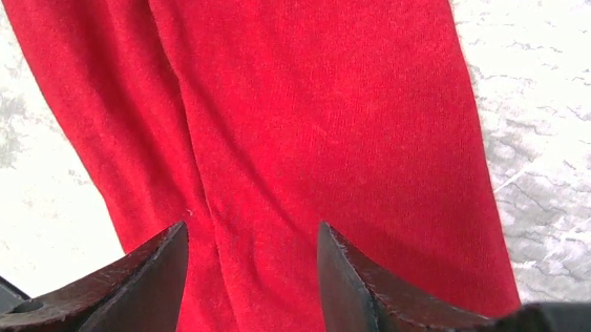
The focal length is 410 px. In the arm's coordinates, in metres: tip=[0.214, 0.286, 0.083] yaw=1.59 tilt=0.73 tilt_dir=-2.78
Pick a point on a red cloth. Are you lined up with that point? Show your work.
Red cloth: pixel (255, 87)
Going straight down, the gripper lands at: (291, 196)
Offset right in the image ≈ -0.018 m
Offset up in the image ≈ 0.053 m
Image right, in the arm's axes = (cos(yaw), sin(yaw)) = (cos(1.59), sin(1.59)) = (-0.019, 1.000)
Image up, in the arm's axes = (-sin(yaw), cos(yaw)) = (-1.000, -0.019)
Move = offset right * image right + offset up * image up = -0.018 * (-0.019, 1.000) + 0.053 * (-1.000, -0.019) = (-0.053, -0.019) m
New position = tip + move = (0.214, 0.286) + (-0.053, -0.019) = (0.161, 0.267) m
Length of the move = sqrt((-0.053)^2 + (-0.019)^2) = 0.056 m
Lined up (within 0.02 m)? 0.056 >= 0.02, so no
